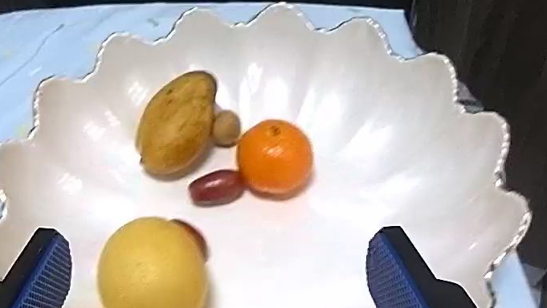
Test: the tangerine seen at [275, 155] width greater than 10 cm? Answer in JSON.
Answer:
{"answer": false}
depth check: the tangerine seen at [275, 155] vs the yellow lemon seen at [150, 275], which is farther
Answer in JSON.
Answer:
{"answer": "tangerine"}
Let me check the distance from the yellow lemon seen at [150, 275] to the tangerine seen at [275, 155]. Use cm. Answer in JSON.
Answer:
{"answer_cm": 10.9}
